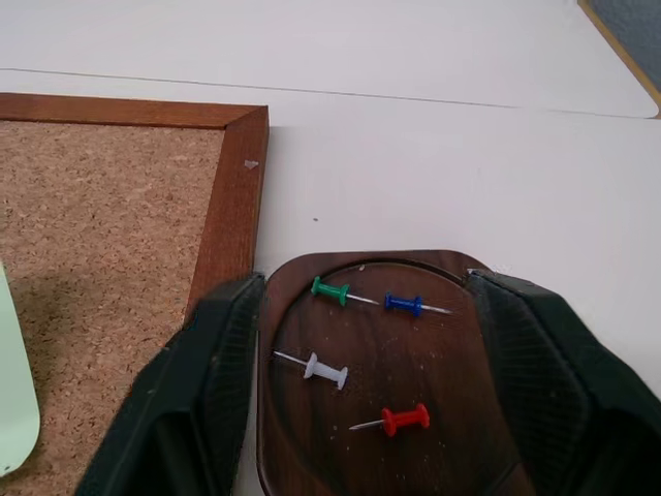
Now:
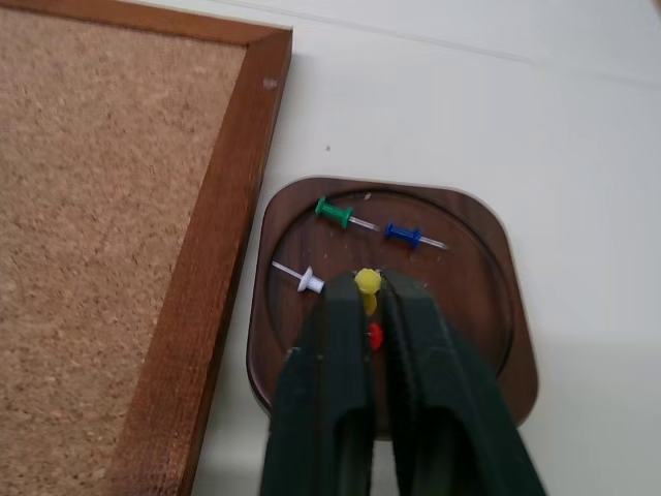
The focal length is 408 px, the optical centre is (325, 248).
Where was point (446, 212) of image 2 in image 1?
[443, 273]
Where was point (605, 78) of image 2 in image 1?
[573, 114]
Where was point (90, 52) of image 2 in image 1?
[70, 152]
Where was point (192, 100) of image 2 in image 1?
[175, 190]
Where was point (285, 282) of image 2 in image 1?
[290, 369]
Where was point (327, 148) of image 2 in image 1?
[315, 220]
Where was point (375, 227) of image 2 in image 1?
[374, 301]
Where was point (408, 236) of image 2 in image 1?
[409, 304]
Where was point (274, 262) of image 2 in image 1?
[275, 351]
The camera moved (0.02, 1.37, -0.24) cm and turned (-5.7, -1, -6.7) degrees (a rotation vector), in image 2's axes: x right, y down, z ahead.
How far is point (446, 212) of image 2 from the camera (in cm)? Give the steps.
Same point in image 1: (443, 273)
Lens distortion: small
Without the rotation = (443, 273) rotated by (5.7, 1, 6.7) degrees = (449, 247)
Parallax in y = 247 - 212 = 35 px
Pixels from centre = 247 - 248 = -1 px
Depth = (focal length × move down - pixels from centre × move ahead) / parallax = (408 × 1.37 - (-1) × (-0.24)) / 35 = (558.96 - 0.24) / 35 = 558.72 / 35 = 16.0 cm
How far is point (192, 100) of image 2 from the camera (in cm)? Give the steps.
Same point in image 1: (175, 190)
Lens distortion: small
Without the rotation = (175, 190) rotated by (5.7, 1, 6.7) degrees = (190, 131)
Parallax in y = 131 - 100 = 31 px
Pixels from centre = 131 - 248 = -117 px
Depth = (focal length × move down - pixels from centre × move ahead) / parallax = (408 × 1.37 - (-117) × (-0.24)) / 31 = (558.96 - 28.08) / 31 = 530.88 / 31 = 17.1 cm
